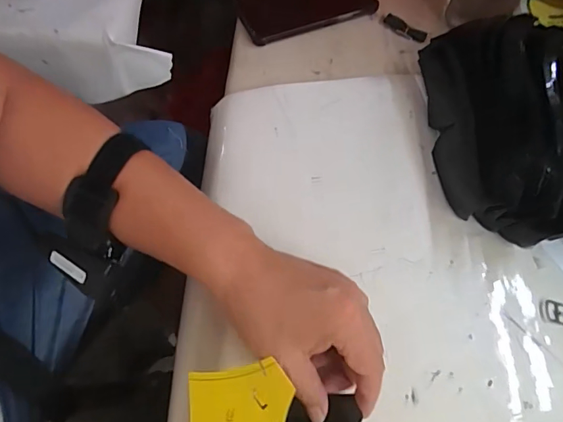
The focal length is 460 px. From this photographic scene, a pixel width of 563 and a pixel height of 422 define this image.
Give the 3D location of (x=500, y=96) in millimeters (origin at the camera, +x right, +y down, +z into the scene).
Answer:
(230, -121, 479)

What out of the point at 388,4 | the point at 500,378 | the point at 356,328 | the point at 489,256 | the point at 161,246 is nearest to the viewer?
the point at 356,328

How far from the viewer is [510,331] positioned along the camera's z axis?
0.395 meters

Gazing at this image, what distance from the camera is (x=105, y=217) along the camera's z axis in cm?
32.5

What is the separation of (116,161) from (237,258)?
115mm

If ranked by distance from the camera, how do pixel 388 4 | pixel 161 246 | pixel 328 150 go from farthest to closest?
1. pixel 388 4
2. pixel 328 150
3. pixel 161 246

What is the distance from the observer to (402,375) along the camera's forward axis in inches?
14.41

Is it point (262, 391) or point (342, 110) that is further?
point (342, 110)

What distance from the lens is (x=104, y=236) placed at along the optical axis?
0.333 m

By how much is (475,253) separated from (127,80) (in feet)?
1.379

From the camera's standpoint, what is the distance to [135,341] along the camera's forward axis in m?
1.021

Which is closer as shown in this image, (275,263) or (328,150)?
(275,263)

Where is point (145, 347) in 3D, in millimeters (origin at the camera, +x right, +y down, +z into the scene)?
(-304, 304, 1032)

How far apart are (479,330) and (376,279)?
0.310 feet

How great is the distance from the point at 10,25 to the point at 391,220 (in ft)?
1.434

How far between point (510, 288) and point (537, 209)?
0.075 meters

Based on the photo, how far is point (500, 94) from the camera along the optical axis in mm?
479

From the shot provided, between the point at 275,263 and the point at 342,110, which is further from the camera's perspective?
the point at 342,110

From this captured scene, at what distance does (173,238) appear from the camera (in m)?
0.322

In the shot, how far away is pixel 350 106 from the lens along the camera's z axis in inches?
19.63

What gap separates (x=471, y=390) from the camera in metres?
0.368

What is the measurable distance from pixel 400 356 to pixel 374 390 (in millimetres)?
69

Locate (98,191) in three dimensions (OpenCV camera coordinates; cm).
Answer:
(-12.8, -1.4, 31.8)
